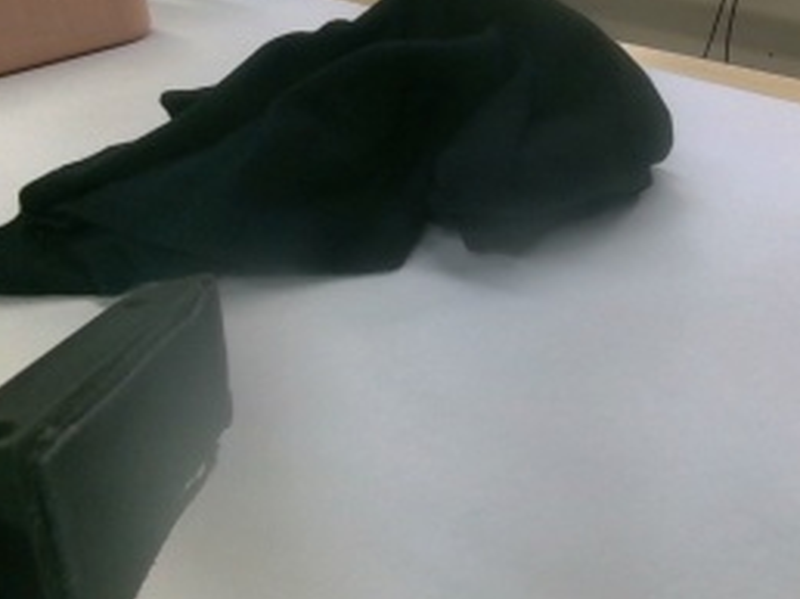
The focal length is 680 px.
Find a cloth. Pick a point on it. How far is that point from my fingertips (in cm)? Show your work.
Where the fingertips would meet: at (544, 289), depth ≈ 11.2 cm
Cloth: at (348, 138), depth ≈ 25.4 cm
Forward = object depth - fingertip depth = 25.4 - 11.2 = 14.2 cm
Right of the fingertips ≈ -6.2 cm
Down from the fingertips ≈ -4.8 cm
Total distance = √(forward² + right² + down²) = √(14.2² + (-6.2)² + (-4.8)²) = 16.2 cm
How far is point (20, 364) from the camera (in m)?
0.211
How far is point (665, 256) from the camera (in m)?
0.264
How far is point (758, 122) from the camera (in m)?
0.368
